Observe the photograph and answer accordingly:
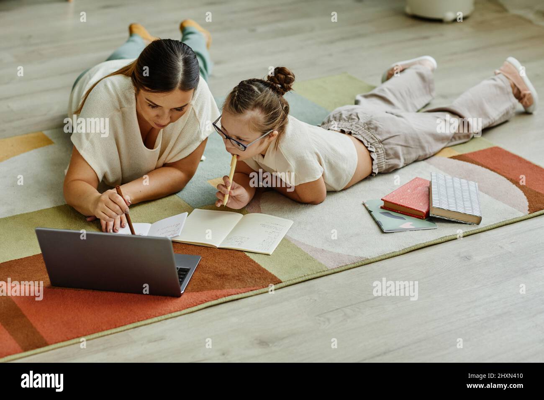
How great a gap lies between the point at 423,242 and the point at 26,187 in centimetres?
134

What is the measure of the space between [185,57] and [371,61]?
71.1 inches

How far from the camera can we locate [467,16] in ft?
13.1

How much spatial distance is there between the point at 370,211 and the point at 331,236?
197mm

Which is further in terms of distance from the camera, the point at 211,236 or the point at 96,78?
the point at 96,78

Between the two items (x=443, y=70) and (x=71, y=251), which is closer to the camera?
(x=71, y=251)

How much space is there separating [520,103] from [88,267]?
77.4 inches

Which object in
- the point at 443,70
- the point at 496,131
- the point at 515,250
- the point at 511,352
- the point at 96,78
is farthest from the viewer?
the point at 443,70

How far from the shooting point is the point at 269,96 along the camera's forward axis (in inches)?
68.9

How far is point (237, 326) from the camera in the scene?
148 cm

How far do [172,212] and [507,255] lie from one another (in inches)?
40.3

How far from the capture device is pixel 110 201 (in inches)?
66.6

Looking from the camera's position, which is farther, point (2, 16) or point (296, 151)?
point (2, 16)

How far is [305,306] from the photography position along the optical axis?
1552 millimetres

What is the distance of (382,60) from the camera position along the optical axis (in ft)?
10.8

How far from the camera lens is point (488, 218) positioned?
192 centimetres

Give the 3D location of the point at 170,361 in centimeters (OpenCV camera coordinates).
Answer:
(-23, 37, 137)

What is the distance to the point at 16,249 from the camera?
1.75m

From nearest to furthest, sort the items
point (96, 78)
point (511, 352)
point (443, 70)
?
1. point (511, 352)
2. point (96, 78)
3. point (443, 70)

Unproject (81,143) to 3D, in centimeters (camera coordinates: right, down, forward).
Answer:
(-58, -17, 183)

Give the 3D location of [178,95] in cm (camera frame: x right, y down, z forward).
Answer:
(-26, -29, 171)

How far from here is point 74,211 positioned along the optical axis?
6.33 feet

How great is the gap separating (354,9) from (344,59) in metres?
1.00
